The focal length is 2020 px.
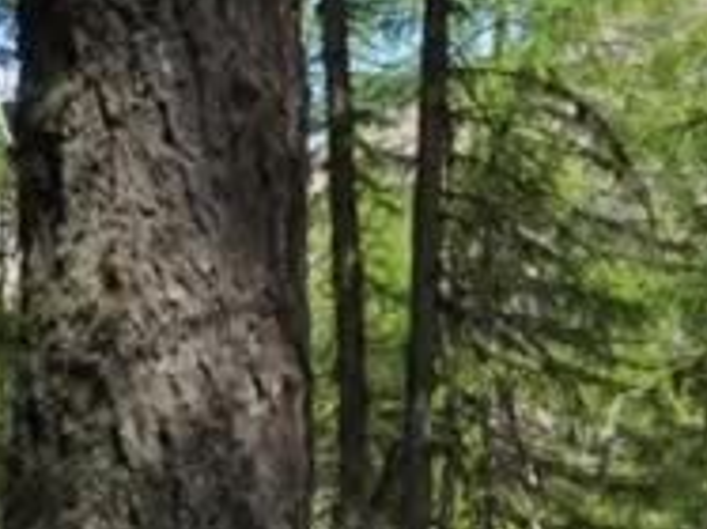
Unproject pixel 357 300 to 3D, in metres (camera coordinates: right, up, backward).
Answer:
(0.02, -0.27, -15.31)

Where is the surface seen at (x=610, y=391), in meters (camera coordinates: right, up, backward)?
(2.16, -1.07, -17.23)

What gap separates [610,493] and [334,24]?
5.01 meters

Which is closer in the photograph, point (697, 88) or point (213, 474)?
point (213, 474)

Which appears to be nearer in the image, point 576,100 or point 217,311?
point 217,311

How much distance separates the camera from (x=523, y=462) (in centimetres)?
1755

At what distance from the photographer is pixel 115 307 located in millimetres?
3419

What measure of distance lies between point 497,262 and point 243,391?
13616 mm

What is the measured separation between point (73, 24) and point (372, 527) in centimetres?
1211

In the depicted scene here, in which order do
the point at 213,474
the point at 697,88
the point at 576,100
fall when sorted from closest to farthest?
1. the point at 213,474
2. the point at 576,100
3. the point at 697,88

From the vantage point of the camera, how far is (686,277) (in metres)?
21.0

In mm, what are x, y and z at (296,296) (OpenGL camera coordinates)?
(-102, -57, -3604)

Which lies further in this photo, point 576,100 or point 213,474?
point 576,100

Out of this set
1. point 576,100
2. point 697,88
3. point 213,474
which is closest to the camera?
point 213,474

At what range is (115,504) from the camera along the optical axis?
11.0 feet

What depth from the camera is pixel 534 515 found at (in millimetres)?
16714

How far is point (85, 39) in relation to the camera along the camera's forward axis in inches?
140

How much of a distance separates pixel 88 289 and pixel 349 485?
460 inches

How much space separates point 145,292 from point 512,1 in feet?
48.6

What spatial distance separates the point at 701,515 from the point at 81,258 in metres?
19.7

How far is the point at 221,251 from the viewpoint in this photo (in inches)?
137

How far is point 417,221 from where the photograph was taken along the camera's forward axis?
1507cm

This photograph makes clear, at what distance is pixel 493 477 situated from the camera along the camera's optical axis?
58.0 feet
